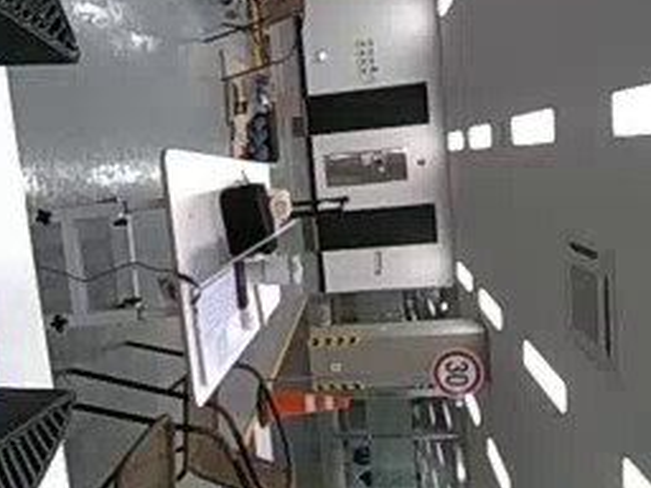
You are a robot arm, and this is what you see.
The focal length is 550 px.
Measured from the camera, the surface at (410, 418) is 10.975 metres away.
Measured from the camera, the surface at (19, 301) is 0.543 metres away.
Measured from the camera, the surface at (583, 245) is 4.442 metres away.
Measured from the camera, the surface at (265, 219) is 1.604 metres away.
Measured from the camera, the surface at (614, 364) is 4.055 metres away.
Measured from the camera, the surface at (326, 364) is 8.483 metres away.
